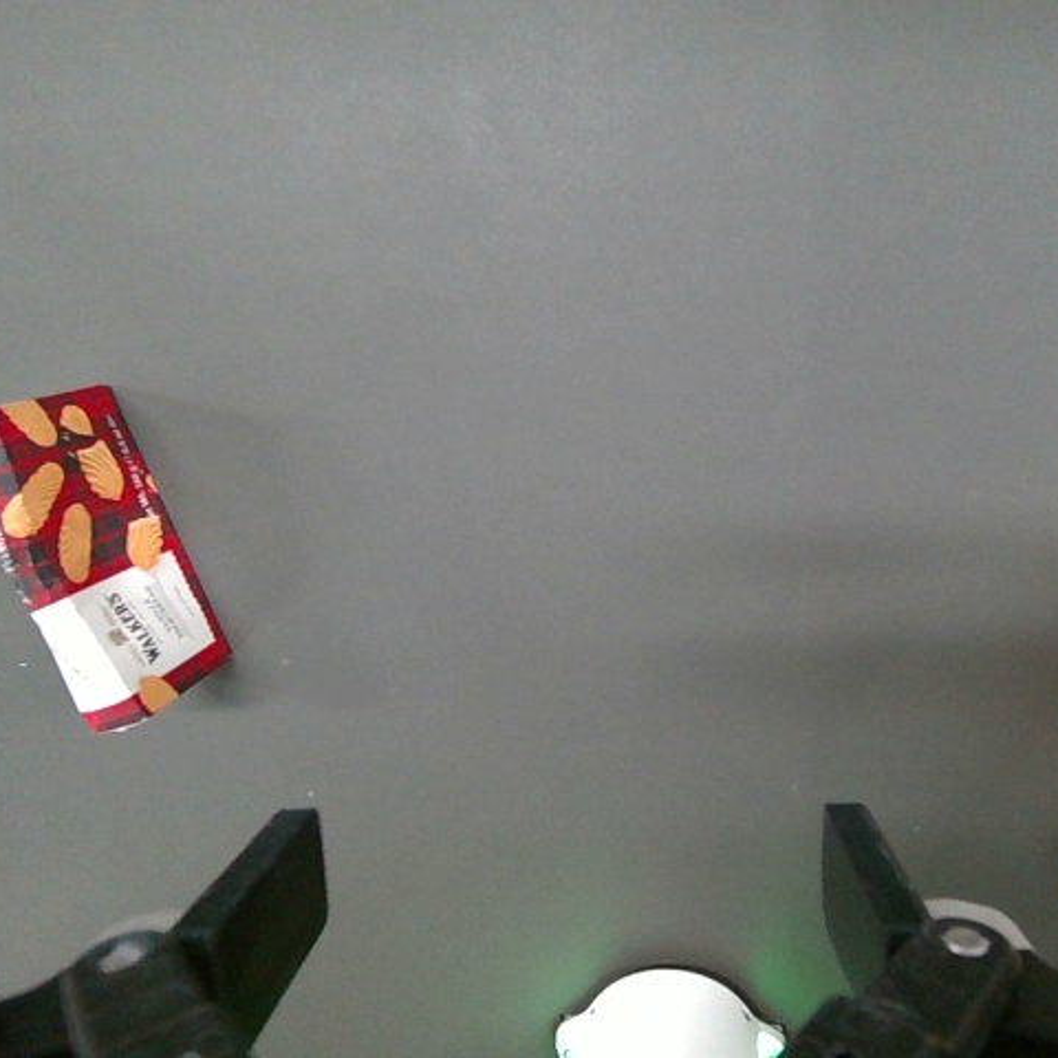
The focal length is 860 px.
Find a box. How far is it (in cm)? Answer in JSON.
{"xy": [54, 472], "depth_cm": 53.4}
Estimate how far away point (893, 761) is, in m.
0.63
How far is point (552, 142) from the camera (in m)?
0.52
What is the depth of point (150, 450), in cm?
60.1
